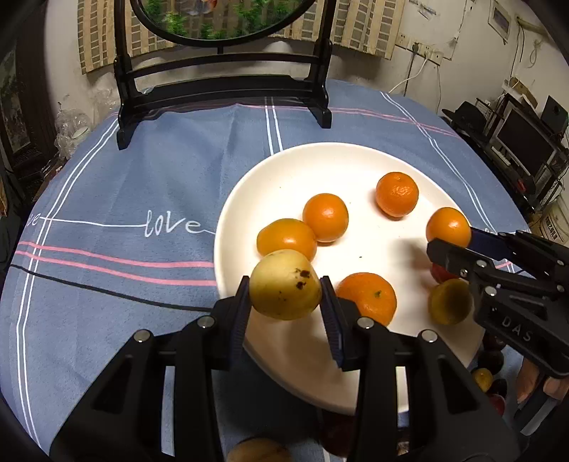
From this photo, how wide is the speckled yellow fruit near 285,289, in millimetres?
34 millimetres
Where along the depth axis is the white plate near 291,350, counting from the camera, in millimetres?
120 millimetres
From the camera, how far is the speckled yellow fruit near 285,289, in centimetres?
9.5 centimetres
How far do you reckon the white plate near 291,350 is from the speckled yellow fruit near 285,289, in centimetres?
5.5 centimetres
